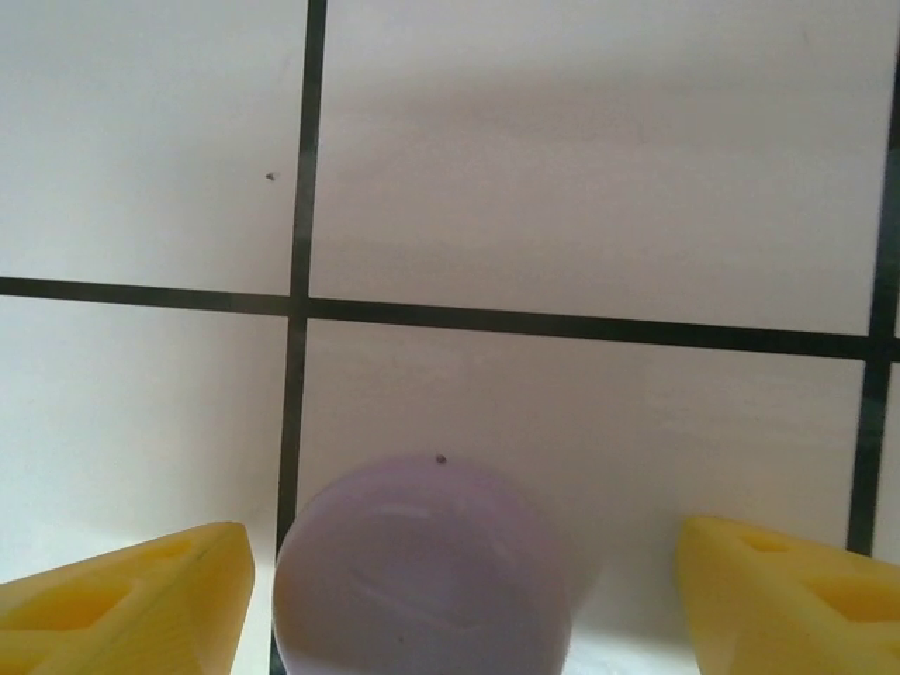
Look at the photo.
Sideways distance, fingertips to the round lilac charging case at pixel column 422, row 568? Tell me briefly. 0.6 centimetres to the left, approximately.
